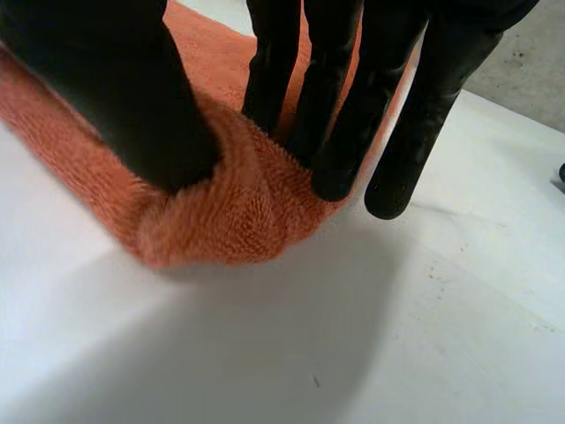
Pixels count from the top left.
1. Depth-wise, which is further back, the point at [524, 263] or the point at [25, 354]? Return JSON.
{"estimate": "point at [524, 263]"}
2. Tell me which of the point at [79, 236] and the point at [484, 327] sits nearer to the lens. Return JSON.
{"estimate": "point at [79, 236]"}
3. How far would I have to move to get from the point at [484, 327] to the point at [255, 334] in a straight line? (Unit: m) Return JSON.
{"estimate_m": 0.094}
4. depth of the point at [141, 299]
(Unit: m) Return JSON.
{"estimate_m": 0.103}
5. Tell me the distance between the point at [25, 354] and the point at [79, 236]. (Unit: m) Return JSON.
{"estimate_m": 0.041}
6. What's the 3D distance the point at [524, 263] to the point at [141, 299]? (Unit: m) Return JSON.
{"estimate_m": 0.190}
7. How far does the camera sit from the point at [46, 315]? (Unit: m) Return JSON.
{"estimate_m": 0.091}
